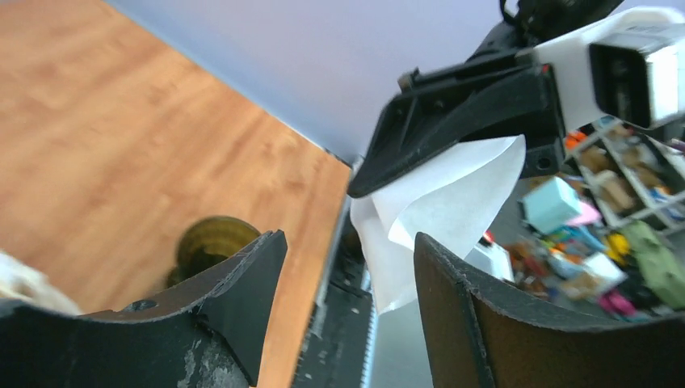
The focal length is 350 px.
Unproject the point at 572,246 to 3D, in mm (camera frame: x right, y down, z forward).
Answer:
(2331, 518, 3612)

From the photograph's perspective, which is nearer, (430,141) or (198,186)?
(430,141)

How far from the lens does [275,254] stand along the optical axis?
0.142 meters

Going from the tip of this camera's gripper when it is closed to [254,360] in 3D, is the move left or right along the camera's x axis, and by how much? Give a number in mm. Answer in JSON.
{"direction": "left", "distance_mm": 28}

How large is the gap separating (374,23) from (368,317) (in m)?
0.593

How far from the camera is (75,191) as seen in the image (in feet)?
1.592

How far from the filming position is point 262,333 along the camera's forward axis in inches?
4.80

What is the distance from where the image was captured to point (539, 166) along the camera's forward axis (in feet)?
0.683

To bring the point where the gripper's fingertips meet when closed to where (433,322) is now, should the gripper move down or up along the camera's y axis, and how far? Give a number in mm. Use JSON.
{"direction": "down", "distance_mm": 24}

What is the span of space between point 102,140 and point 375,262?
0.555m

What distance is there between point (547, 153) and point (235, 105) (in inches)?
27.92

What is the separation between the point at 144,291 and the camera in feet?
1.526

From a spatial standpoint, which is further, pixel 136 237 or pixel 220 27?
pixel 220 27

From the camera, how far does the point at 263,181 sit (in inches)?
27.55

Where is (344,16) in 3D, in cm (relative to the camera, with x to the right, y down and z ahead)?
(-0.9, -37.9, 72.9)

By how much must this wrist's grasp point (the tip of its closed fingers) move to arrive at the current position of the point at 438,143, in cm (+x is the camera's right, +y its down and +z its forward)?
(5.2, -4.8, 5.0)

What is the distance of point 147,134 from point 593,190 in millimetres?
4791

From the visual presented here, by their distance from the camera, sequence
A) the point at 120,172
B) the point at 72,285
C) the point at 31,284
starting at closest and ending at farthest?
the point at 31,284
the point at 72,285
the point at 120,172

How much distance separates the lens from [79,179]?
1.632 ft

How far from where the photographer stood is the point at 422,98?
227mm

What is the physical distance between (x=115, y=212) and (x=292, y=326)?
1.035ft

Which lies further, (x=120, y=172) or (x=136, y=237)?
(x=120, y=172)

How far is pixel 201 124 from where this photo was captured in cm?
68.9

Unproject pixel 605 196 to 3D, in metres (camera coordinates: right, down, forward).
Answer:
(3.007, -0.006, 4.050)

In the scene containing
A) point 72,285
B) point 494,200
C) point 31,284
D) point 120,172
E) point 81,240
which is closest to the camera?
point 494,200

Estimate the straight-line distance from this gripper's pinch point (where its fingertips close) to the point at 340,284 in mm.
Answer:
530

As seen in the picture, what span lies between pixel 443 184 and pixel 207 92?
0.700 metres
